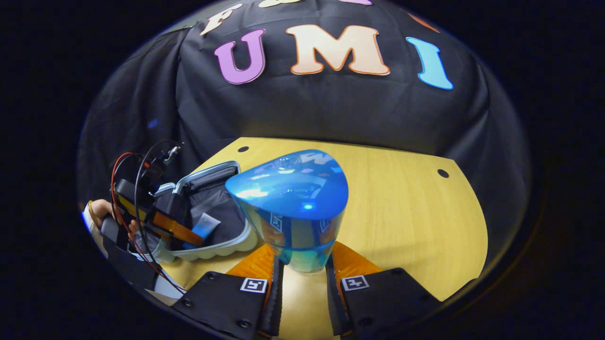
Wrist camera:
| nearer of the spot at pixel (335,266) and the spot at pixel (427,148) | spot at pixel (335,266) |
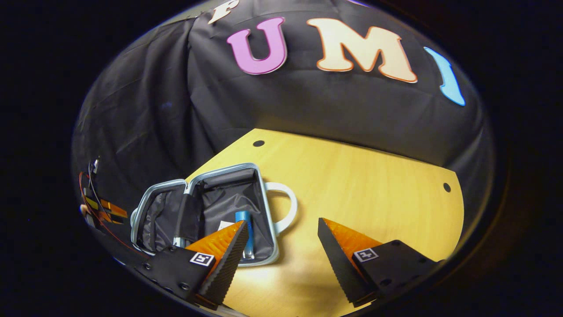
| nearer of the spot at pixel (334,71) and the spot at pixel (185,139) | spot at pixel (334,71) |
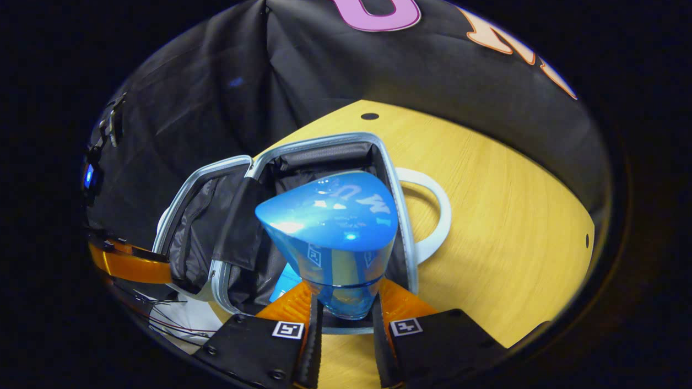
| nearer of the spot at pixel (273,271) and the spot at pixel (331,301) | spot at pixel (331,301) |
